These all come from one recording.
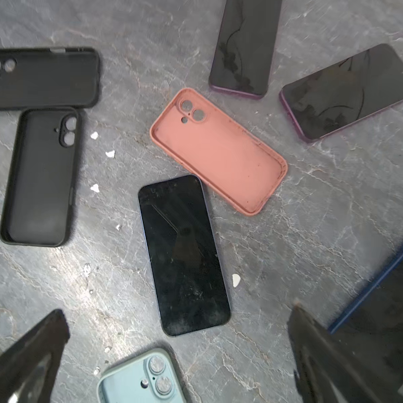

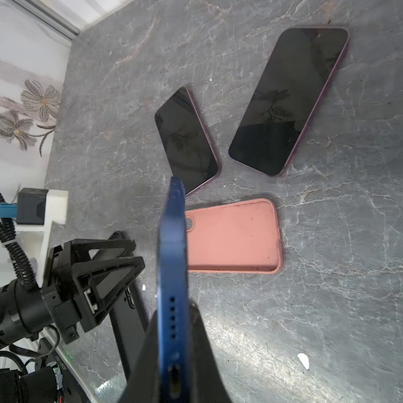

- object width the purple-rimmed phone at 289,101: 6.9 cm
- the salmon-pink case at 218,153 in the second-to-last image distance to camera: 26.3 cm
